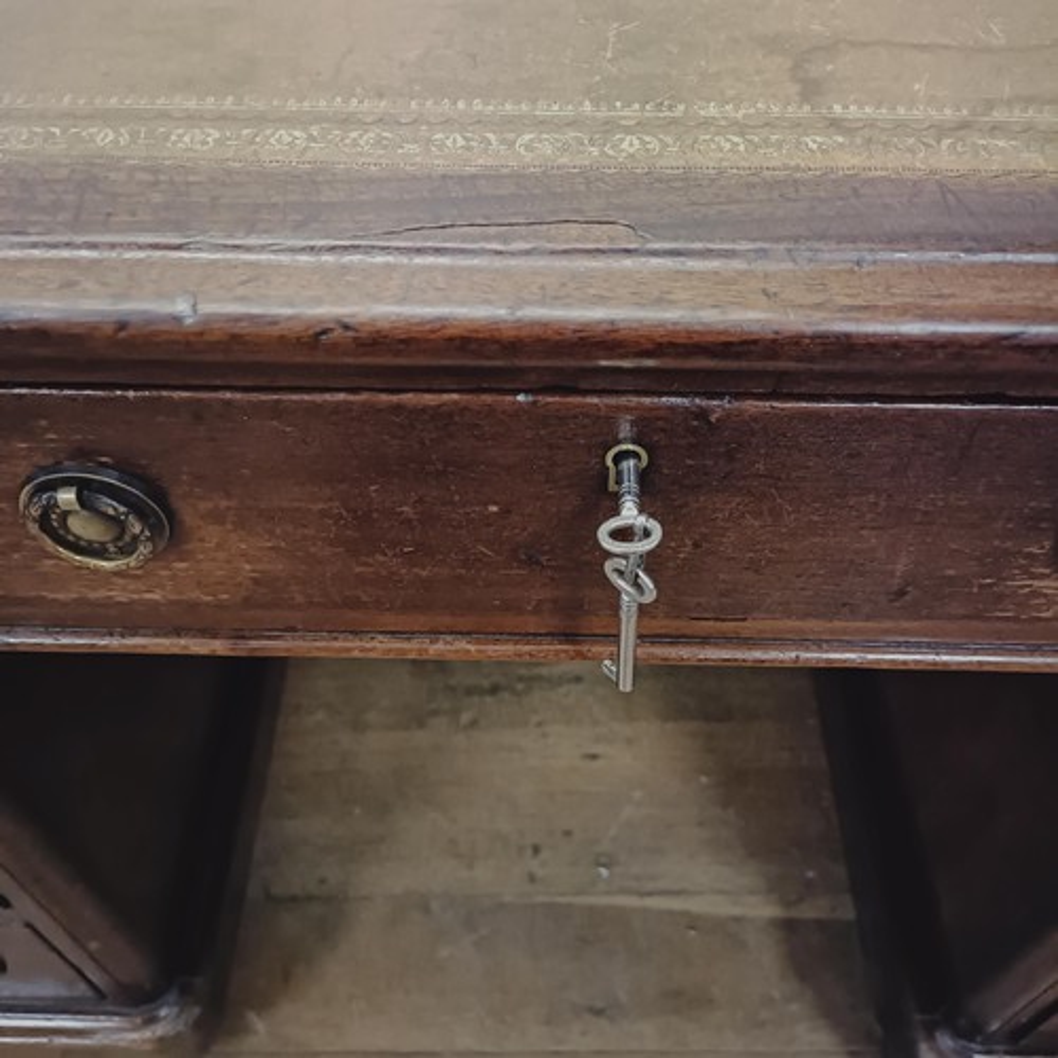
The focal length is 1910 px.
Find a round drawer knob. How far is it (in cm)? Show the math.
Position in the image: (96, 517)
Opposite edges: (20, 496), (168, 538)
Apparent size = √((168 - 20)² + (538 - 496)²) = 154 px
Actual size ≈ 5.3 cm
Depth = focal length · actual size / apparent size = 1910 · 5.3 / 154 = 65.7 cm
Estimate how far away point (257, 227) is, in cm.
63.2
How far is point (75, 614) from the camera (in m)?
0.720
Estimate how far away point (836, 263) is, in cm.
62.0
